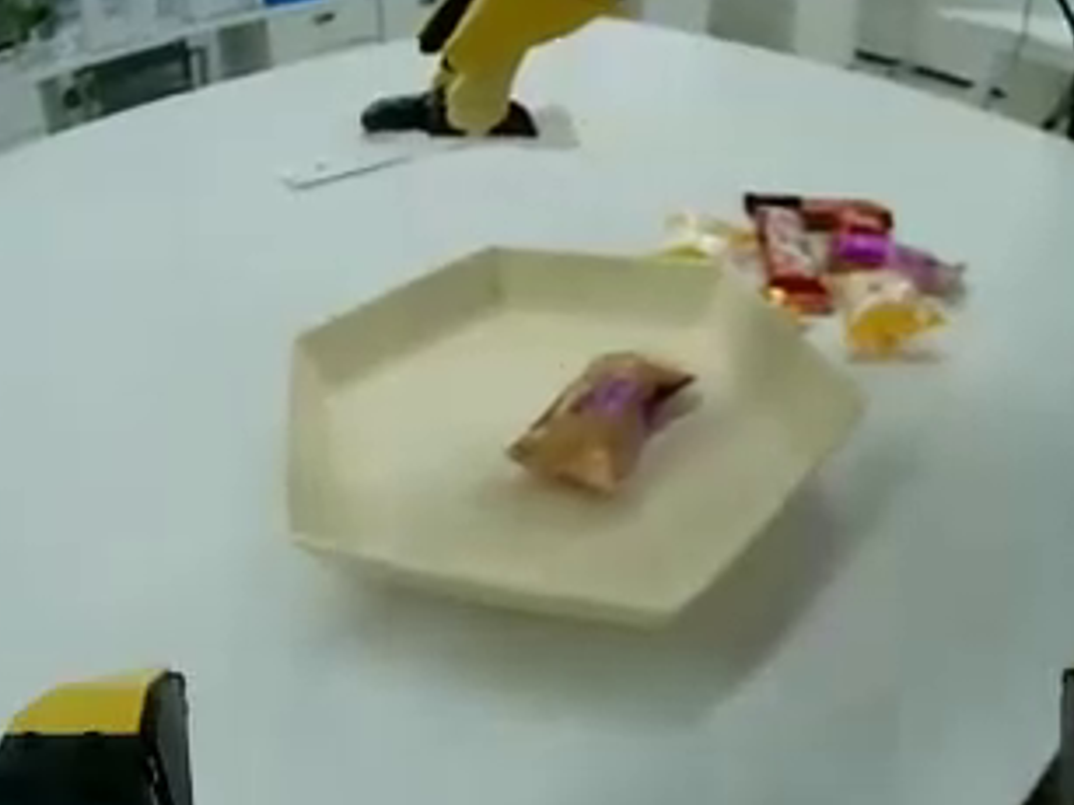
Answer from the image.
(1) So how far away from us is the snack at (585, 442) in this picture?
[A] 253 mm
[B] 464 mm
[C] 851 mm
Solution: A
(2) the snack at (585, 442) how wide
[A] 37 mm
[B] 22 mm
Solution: A
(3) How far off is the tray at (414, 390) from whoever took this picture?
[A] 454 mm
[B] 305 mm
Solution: B
